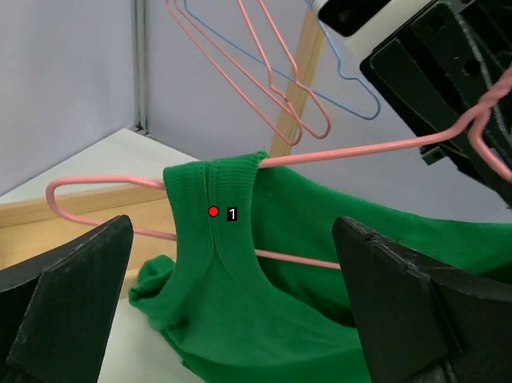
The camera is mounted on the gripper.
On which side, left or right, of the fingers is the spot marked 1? left
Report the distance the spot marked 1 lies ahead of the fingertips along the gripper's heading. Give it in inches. ~1.0 in
